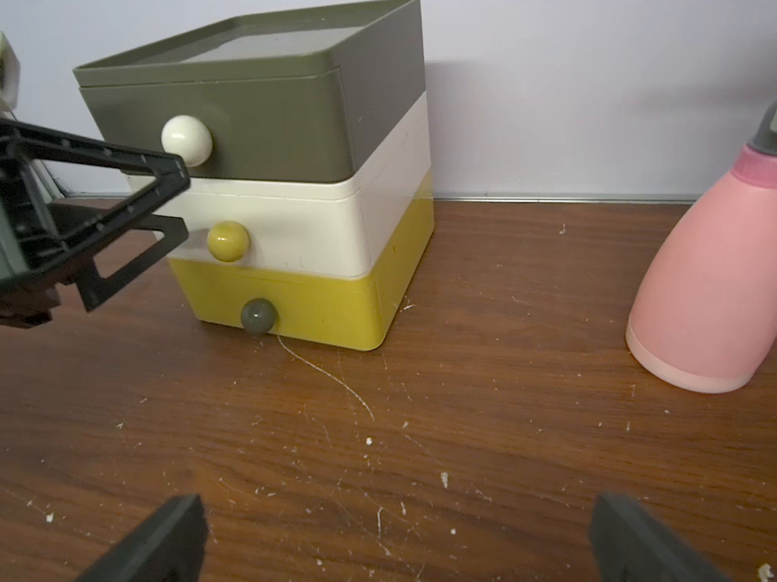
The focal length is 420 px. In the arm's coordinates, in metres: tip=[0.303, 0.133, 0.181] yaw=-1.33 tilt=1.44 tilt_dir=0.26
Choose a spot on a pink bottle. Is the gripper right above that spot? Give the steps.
Pink bottle: pixel (714, 296)
Spot straight below the gripper: below the picture
Error right in the picture: about 0.189 m
Error up in the picture: about 0.161 m
Picture right, in the arm's axes = (cos(yaw), sin(yaw)) = (cos(-1.33), sin(-1.33)) = (0.238, -0.971)
Picture up, in the arm's axes = (-sin(yaw), cos(yaw)) = (0.971, 0.238)
Move = error right * picture right + error up * picture up = 0.189 * (0.238, -0.971) + 0.161 * (0.971, 0.238) = (0.201, -0.145) m
Target = tip + move = (0.303, 0.133) + (0.201, -0.145) = (0.504, -0.012) m
Distance to move = sqrt(0.201^2 + (-0.145)^2) = 0.248 m
Lined up (within 0.02 m)? 0.248 >= 0.02, so no
